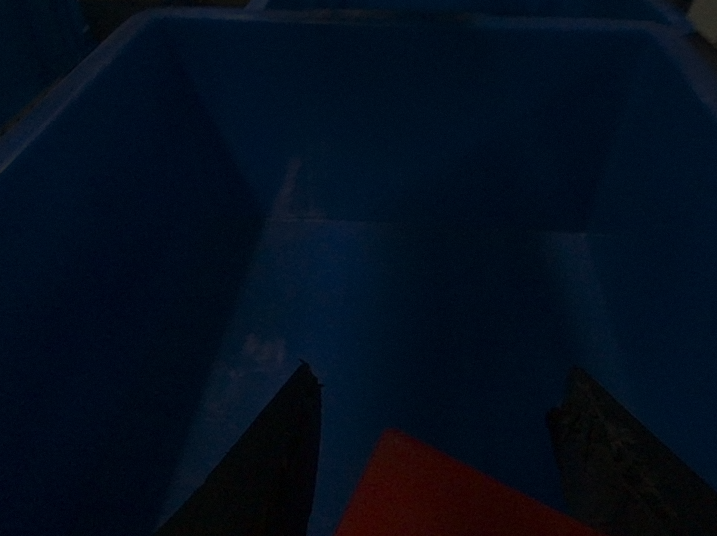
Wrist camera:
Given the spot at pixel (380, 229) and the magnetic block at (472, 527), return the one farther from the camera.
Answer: spot at pixel (380, 229)
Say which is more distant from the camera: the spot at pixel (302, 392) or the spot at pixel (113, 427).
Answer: spot at pixel (113, 427)
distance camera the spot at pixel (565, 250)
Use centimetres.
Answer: 46.1
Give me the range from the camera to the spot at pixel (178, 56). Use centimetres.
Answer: 41.6
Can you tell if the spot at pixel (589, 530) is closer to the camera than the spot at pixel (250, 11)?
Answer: Yes
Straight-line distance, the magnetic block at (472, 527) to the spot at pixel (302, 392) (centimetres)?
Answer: 3.0
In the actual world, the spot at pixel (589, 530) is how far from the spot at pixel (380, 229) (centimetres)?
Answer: 41.3
